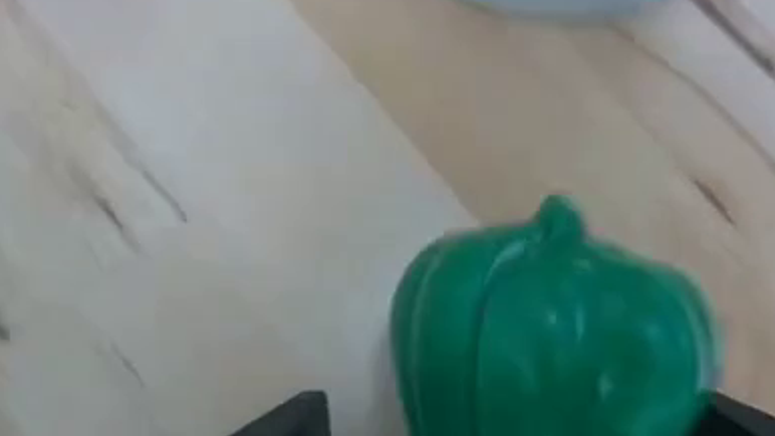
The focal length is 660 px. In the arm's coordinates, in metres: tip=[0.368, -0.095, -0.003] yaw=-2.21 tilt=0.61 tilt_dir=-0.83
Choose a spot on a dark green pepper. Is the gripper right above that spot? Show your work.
Dark green pepper: pixel (549, 420)
Where the gripper would land: (510, 415)
Gap right in the image ≈ -0.002 m
Gap up in the image ≈ -0.004 m
Image right, in the arm's axes = (cos(yaw), sin(yaw)) = (cos(-2.21), sin(-2.21)) = (-0.597, -0.803)
Image up, in the arm's axes = (-sin(yaw), cos(yaw)) = (0.803, -0.597)
Move = gap right × image right + gap up × image up = -0.002 × (-0.597, -0.803) + (-0.004) × (0.803, -0.597) = (-0.002, 0.004) m
Target = tip + move = (0.368, -0.095) + (-0.002, 0.004) = (0.366, -0.091) m
Distance to move = √((-0.002)² + 0.004²) = 0.004 m
Lined up (within 0.02 m)? 0.004 < 0.02, so yes
